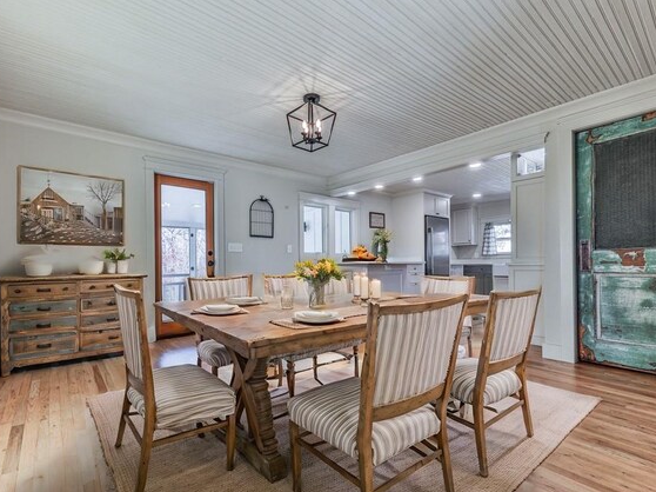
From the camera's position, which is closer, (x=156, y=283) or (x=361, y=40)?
(x=361, y=40)

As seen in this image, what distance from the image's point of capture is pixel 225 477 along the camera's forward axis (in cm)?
164

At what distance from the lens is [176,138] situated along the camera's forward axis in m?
4.36

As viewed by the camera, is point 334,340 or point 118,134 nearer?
point 334,340

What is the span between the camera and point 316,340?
1.50m

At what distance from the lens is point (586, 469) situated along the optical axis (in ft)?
5.68

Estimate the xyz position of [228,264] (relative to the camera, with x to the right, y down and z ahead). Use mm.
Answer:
(-1473, 274, 5185)

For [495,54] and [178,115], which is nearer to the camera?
[495,54]

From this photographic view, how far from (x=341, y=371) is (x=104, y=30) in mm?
3128

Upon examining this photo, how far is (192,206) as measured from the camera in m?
4.94

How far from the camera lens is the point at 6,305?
10.3 feet

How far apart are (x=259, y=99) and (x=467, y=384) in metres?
2.92

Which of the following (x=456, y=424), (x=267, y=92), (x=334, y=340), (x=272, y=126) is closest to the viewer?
(x=334, y=340)

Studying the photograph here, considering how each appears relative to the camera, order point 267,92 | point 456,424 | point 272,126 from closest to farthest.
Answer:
point 456,424 → point 267,92 → point 272,126

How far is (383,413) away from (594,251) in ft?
10.8

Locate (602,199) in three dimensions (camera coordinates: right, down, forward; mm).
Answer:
(2604, -436, 3445)

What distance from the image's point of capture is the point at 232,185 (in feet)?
17.3

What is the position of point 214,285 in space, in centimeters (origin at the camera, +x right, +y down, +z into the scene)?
(-95, 33, 293)

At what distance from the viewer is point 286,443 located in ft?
6.48

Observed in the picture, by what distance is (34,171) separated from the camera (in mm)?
3712

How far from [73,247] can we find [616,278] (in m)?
5.58

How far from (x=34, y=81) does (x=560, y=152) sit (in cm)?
485

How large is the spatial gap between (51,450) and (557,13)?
12.9 ft
